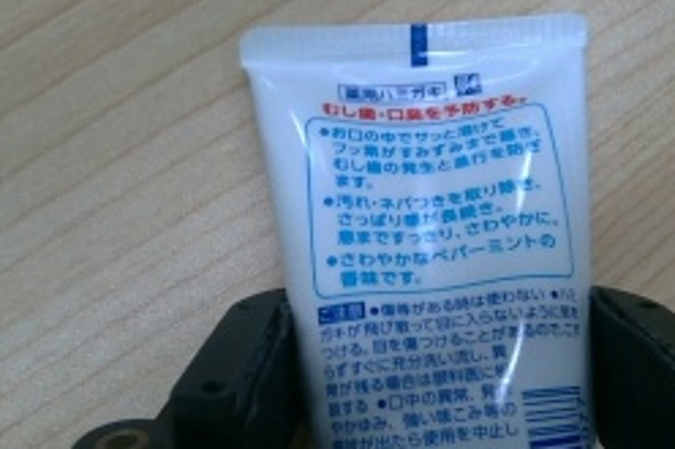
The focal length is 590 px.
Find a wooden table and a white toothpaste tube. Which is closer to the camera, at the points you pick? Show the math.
Wooden table: pixel (6, 178), depth ≈ 10.7 cm
White toothpaste tube: pixel (434, 311), depth ≈ 8.2 cm
Comparison: 8.2 < 10.7
Answer: white toothpaste tube
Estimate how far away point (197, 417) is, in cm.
6.7
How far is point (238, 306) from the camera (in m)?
0.088
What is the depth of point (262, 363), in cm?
7.6
